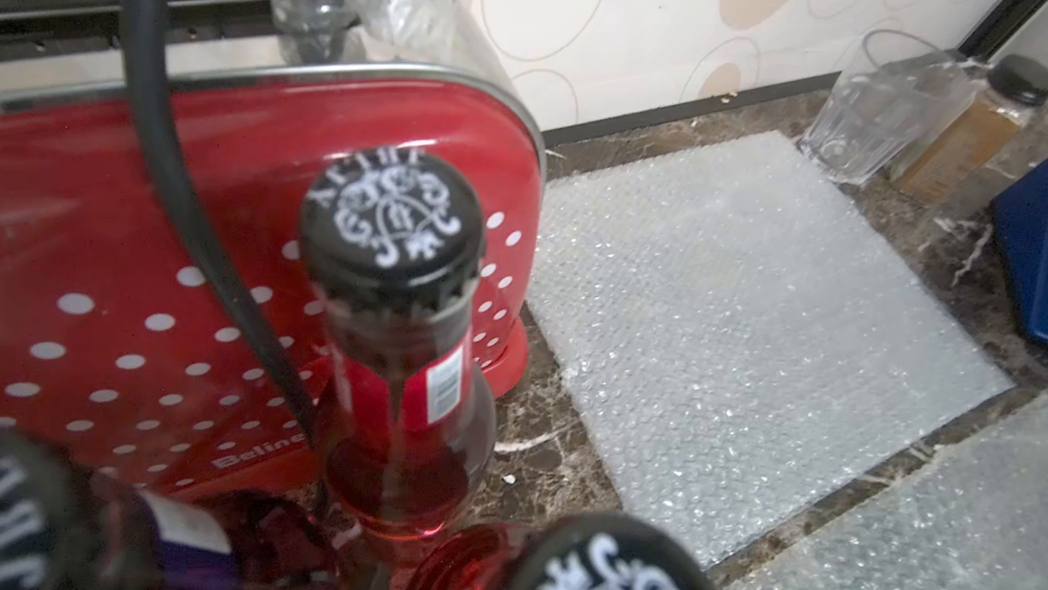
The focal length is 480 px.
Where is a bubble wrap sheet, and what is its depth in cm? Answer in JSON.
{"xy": [759, 350], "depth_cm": 32.6}
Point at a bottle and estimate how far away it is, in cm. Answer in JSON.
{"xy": [391, 207], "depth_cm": 6.9}
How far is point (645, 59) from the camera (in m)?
0.433
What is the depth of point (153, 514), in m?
0.066
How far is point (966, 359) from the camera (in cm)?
34.7
